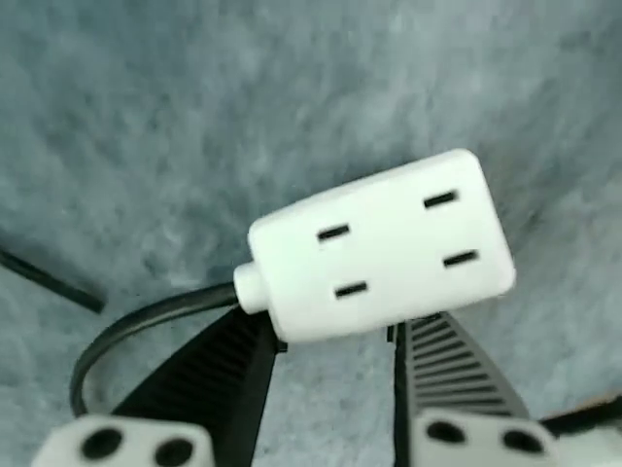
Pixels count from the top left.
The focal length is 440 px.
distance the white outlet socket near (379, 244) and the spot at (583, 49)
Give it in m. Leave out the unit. 0.057
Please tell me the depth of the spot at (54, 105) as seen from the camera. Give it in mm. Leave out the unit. 84
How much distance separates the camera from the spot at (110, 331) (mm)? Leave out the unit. 115
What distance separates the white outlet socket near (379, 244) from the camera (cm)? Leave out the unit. 8.9
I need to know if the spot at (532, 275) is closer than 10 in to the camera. Yes.
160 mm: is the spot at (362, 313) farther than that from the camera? No.
